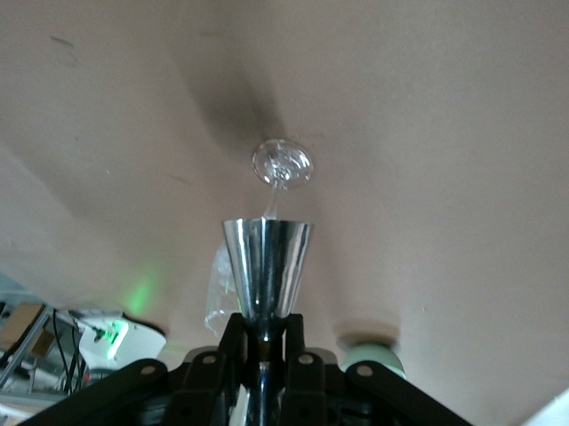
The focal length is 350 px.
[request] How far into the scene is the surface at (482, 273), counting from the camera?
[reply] Roughly 19.3 inches.
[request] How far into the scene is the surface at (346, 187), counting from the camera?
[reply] Roughly 15.8 inches.
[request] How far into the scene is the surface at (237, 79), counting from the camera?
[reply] Roughly 12.6 inches.
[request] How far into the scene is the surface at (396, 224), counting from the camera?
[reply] Roughly 17.2 inches.
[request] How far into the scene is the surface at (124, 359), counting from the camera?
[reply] Roughly 30.3 inches.
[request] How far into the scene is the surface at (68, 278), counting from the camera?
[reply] Roughly 27.3 inches.
